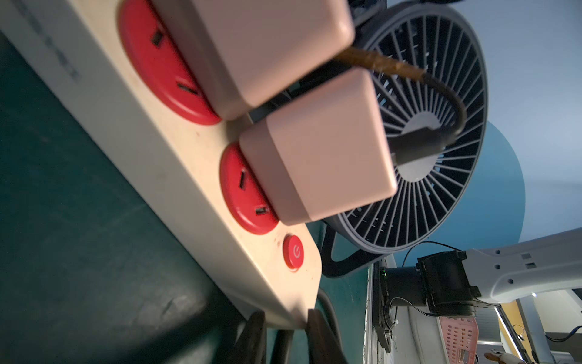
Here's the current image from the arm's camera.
The gap from the gripper tips to the white power strip seen at x=164, y=150 is around 0.08 m.
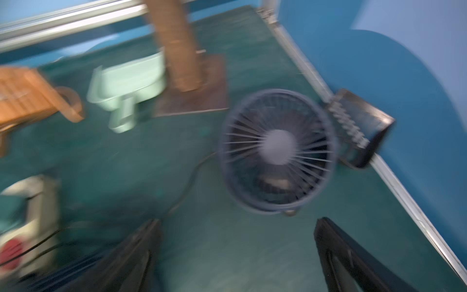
The gap from the gripper tips to the blue fan seen at x=278, y=147 is around 0.12 m.
